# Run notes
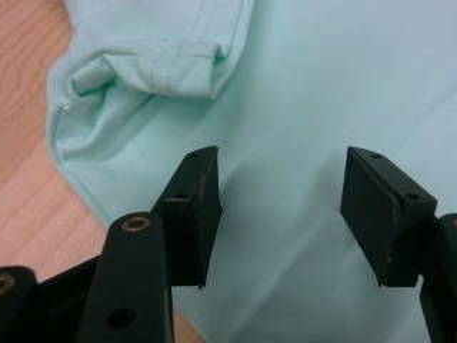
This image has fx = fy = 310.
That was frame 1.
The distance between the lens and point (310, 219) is 3.6 in.
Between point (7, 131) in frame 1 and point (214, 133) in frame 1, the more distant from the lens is point (7, 131) in frame 1.
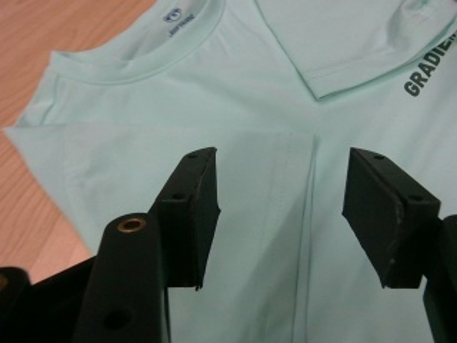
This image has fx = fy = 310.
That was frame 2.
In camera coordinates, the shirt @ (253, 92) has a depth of 7.1 in.
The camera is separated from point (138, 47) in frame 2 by 7.9 in.
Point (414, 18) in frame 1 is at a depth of 4.7 in.
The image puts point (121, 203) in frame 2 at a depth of 6.4 in.
